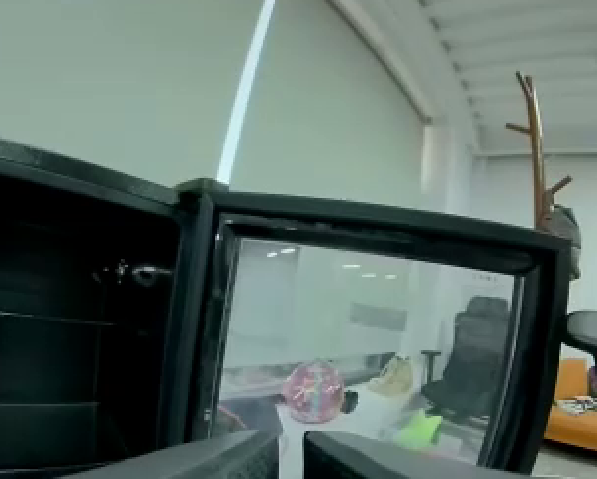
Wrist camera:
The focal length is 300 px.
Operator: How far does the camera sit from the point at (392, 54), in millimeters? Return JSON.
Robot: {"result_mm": 1823}
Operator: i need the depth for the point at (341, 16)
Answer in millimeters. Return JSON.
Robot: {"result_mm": 1561}
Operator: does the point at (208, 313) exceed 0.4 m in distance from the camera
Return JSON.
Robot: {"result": false}
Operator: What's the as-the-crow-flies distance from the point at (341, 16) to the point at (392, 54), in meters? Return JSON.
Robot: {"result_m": 0.456}
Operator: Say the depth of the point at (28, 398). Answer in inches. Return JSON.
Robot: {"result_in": 15.1}
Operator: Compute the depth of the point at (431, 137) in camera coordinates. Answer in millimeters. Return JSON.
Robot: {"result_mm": 2426}
